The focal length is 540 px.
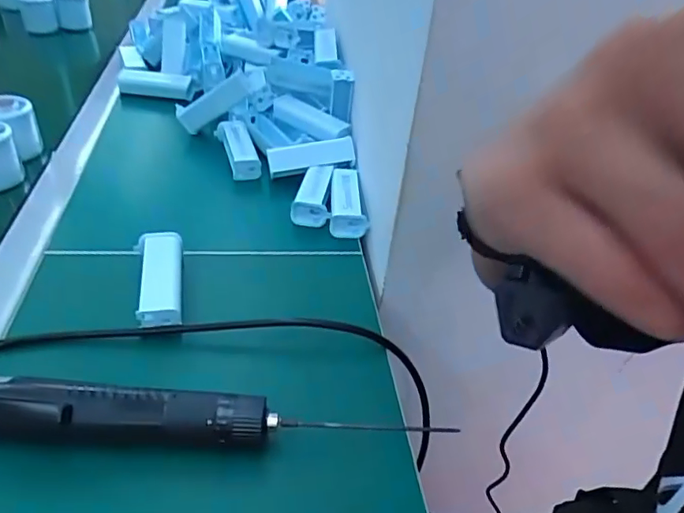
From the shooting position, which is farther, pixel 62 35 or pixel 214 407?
pixel 62 35

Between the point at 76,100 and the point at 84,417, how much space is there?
1.73 m

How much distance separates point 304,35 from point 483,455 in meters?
0.63

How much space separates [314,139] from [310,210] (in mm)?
143

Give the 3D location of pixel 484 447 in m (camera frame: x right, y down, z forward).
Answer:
(0.149, 0.200, 0.552)

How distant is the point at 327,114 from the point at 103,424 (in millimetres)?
477

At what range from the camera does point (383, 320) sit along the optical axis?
0.53m

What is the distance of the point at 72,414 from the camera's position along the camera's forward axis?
33.7cm

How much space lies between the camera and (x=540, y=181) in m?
0.12

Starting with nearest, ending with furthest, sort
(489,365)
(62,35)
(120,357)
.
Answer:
(120,357) → (489,365) → (62,35)

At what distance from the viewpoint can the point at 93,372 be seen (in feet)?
1.40

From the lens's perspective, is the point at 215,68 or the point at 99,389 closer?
the point at 99,389

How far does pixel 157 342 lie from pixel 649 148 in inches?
15.66

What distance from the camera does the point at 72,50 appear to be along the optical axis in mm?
1187

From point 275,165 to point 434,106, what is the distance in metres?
0.28

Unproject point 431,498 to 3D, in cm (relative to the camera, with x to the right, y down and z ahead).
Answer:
(9.5, 25.3, 55.5)

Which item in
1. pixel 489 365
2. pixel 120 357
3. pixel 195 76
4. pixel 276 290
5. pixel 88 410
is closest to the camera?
pixel 88 410

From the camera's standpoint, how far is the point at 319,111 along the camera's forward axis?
2.320 feet

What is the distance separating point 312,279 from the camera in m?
0.63

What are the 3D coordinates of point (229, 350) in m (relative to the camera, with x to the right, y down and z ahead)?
(-0.092, 0.077, 0.443)

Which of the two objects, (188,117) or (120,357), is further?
(188,117)

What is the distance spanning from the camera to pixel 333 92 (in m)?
0.69

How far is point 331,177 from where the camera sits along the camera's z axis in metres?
0.63
